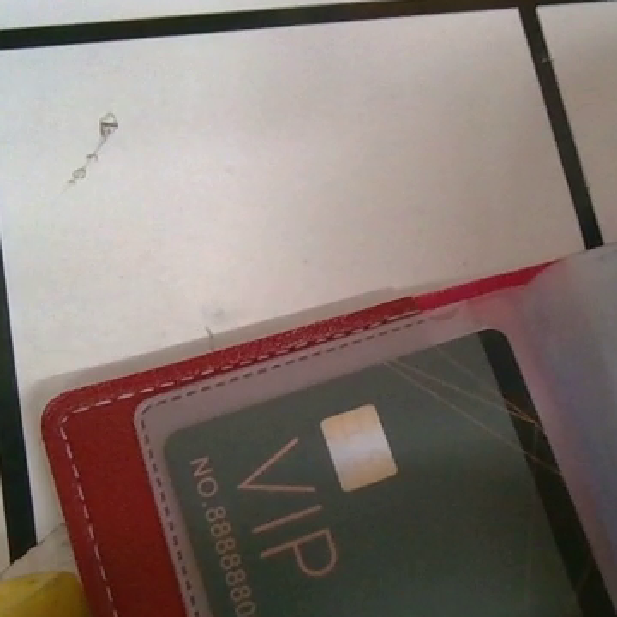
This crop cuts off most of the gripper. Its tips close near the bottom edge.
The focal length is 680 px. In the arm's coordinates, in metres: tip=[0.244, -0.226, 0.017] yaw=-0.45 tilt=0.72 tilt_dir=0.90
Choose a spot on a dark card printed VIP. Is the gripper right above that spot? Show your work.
Dark card printed VIP: at (391, 571)
Spot straight below the gripper: (411, 609)
Error right in the picture ≈ -0.003 m
Error up in the picture ≈ 0.005 m
Picture right, in the arm's axes = (cos(yaw), sin(yaw)) = (cos(-0.45), sin(-0.45)) = (0.900, -0.435)
Picture up, in the arm's axes = (-sin(yaw), cos(yaw)) = (0.435, 0.900)
Move = error right · picture right + error up · picture up = -0.003 · (0.900, -0.435) + 0.005 · (0.435, 0.900) = (-0.001, 0.006) m
New position = tip + move = (0.244, -0.226) + (-0.001, 0.006) = (0.243, -0.220) m
Distance to move = √((-0.001)² + 0.006²) = 0.006 m
Lined up (within 0.02 m)? 0.006 < 0.02, so yes
